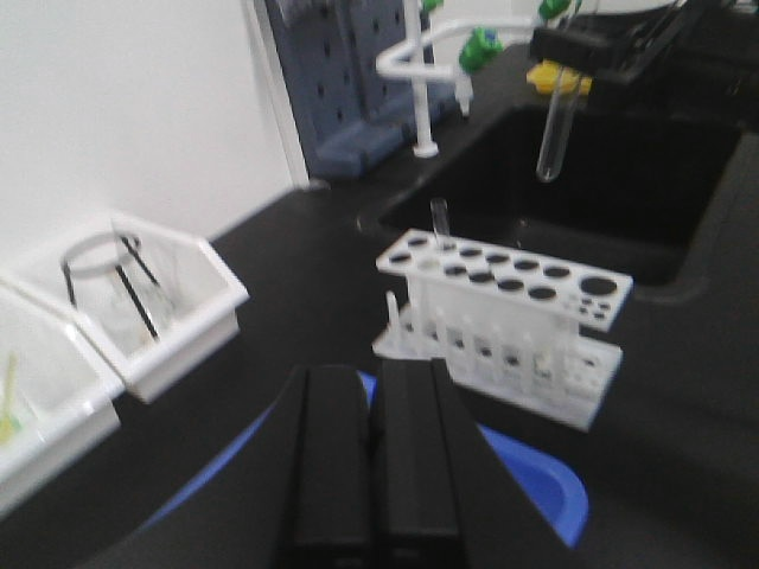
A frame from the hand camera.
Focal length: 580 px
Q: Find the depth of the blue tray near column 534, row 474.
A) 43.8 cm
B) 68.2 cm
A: A) 43.8 cm
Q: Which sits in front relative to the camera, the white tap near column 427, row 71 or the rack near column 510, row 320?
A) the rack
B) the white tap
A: A) the rack
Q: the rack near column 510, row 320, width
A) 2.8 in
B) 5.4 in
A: B) 5.4 in
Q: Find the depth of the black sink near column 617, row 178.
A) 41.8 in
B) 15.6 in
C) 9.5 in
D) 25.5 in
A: A) 41.8 in
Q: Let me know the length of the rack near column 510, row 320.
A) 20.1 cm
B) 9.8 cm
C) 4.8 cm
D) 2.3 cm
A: A) 20.1 cm
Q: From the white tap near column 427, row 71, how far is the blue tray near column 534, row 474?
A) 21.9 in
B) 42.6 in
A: A) 21.9 in
